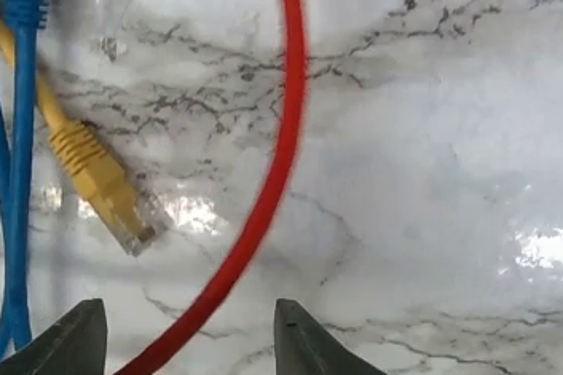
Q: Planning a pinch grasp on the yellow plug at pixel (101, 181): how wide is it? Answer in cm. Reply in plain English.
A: A gripper closing on the yellow plug at pixel (101, 181) needs an opening of about 1.5 centimetres.
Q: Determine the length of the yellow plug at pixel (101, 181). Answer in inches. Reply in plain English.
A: Physically, the yellow plug at pixel (101, 181) is about 1.7 inches in length.
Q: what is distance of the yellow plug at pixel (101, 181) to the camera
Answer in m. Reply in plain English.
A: The z-distance from the camera to the yellow plug at pixel (101, 181) is 0.181 metres.
